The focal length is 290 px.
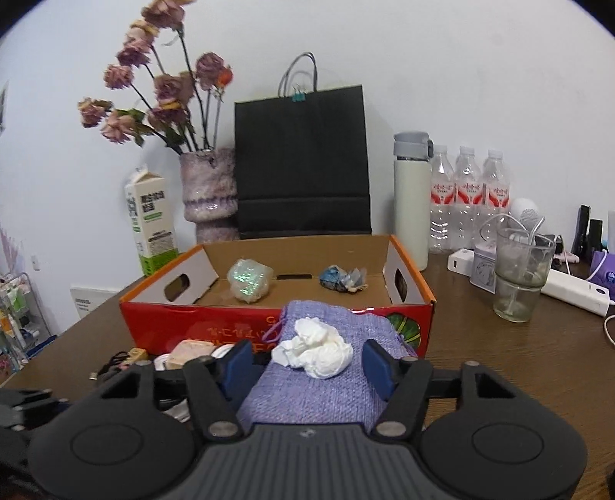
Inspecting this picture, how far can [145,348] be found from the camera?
0.926 ft

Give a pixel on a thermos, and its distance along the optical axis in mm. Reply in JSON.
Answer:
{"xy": [411, 196], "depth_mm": 421}

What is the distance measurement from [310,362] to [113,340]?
0.33m

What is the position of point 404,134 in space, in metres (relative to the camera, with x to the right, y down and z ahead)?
(0.149, -0.222, 0.387)

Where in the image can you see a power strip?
(573, 289)

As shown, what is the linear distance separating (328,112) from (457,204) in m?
0.30

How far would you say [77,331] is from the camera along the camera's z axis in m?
0.34

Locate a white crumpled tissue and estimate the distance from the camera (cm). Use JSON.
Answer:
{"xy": [315, 352], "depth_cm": 15.0}

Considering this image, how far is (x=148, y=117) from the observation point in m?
0.45

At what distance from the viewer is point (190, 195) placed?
1.713 ft

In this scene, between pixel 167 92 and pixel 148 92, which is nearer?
pixel 167 92

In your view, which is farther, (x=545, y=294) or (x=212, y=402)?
(x=545, y=294)

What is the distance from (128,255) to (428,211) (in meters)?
0.85

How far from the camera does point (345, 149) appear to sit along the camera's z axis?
445 millimetres

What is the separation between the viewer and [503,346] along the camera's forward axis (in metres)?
0.26

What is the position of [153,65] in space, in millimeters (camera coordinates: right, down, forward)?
(-411, -557, 513)

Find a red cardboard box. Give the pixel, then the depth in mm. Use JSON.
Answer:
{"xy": [215, 327], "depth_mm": 254}

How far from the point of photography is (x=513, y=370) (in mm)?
223

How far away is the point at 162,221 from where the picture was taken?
50.5 cm

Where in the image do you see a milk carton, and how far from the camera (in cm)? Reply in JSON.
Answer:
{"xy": [150, 227], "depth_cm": 48.7}

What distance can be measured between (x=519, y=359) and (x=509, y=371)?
2.8cm

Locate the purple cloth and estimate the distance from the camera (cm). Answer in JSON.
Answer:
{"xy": [315, 389], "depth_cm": 14.2}
